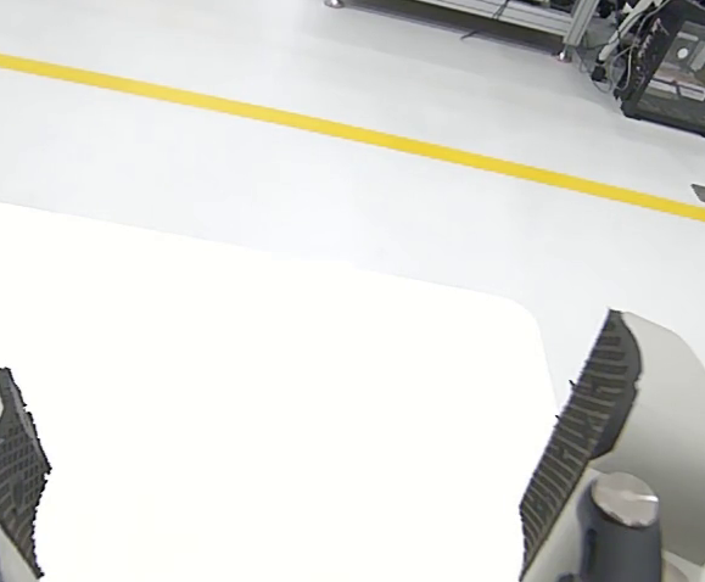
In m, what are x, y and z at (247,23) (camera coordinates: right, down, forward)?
(-0.448, -1.089, 2.468)

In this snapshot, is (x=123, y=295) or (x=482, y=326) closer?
(x=123, y=295)

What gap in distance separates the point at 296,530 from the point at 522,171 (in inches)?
74.10

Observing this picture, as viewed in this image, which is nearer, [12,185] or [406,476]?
[406,476]

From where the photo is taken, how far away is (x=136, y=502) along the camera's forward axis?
317 mm

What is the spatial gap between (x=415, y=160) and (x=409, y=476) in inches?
65.96

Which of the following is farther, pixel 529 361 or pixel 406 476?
pixel 529 361

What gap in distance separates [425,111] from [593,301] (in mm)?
988

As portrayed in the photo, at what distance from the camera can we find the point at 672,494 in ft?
0.298

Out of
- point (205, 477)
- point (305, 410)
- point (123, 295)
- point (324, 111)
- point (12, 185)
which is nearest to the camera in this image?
point (205, 477)

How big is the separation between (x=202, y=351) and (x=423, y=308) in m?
0.175

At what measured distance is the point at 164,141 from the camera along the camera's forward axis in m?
1.758

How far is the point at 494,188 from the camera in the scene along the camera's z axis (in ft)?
6.277

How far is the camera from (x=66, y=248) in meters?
0.446

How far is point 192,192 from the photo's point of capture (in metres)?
1.605

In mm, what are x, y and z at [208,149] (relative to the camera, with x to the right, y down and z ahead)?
(-444, -416, 1772)

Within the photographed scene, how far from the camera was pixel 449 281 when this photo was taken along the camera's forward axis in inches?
60.72

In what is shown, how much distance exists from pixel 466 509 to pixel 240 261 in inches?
10.00

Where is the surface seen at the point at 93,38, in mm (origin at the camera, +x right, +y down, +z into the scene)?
(-964, -921, 2164)

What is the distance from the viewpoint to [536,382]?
439 millimetres

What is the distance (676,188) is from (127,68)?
199.0 centimetres

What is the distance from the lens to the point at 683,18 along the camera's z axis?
233.2cm

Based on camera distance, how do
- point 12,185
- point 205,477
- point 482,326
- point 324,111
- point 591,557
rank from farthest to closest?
point 324,111, point 12,185, point 482,326, point 205,477, point 591,557
